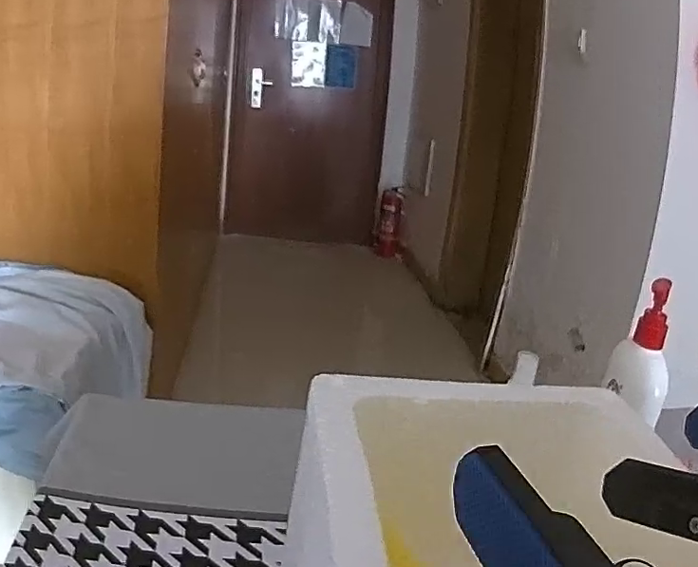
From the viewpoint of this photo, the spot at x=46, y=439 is 0.93 meters away.
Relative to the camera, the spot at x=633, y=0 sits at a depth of 1.42 meters.
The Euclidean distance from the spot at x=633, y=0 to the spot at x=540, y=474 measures 1.63 meters.
